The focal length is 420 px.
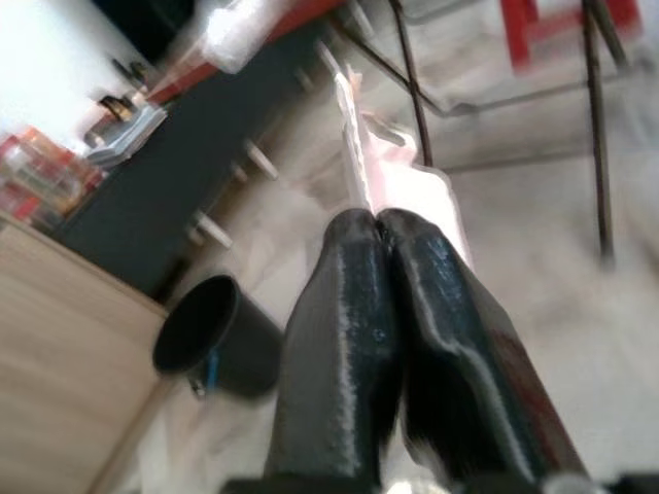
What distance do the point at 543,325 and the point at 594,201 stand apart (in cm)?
31.0

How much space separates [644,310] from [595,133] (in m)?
0.343

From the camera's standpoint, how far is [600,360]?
2.500ft

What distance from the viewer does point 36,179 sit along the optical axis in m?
1.253

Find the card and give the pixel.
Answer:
(353,154)

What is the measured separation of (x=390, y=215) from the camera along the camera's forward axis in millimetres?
85

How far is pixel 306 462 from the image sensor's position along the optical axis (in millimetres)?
64

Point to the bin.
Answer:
(212, 334)

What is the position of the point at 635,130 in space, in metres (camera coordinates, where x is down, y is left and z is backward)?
(-0.266, -0.703, -0.947)

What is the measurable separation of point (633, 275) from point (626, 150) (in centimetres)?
31.2

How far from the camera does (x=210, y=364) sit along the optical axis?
93.7 cm

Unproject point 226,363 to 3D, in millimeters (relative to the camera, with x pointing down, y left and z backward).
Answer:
(269, 234, -949)

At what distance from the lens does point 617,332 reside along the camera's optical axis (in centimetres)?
76.9

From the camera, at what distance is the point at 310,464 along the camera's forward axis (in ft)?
0.208

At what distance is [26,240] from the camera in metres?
1.132

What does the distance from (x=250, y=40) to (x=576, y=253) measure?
770 millimetres
